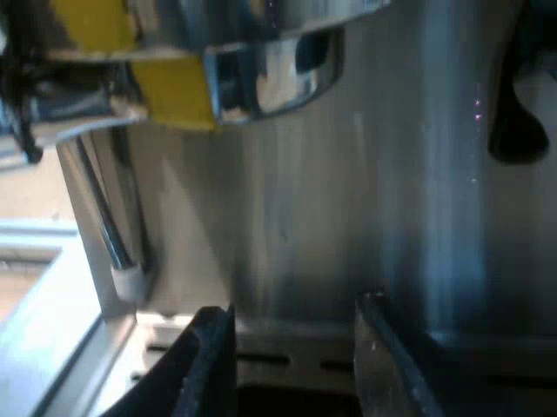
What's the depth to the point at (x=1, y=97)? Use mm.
116

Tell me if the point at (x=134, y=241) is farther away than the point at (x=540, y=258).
yes

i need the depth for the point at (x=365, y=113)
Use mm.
181

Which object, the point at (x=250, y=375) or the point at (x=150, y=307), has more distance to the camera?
point at (x=150, y=307)

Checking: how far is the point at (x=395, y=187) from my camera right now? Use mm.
194

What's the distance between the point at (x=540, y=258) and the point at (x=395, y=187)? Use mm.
60

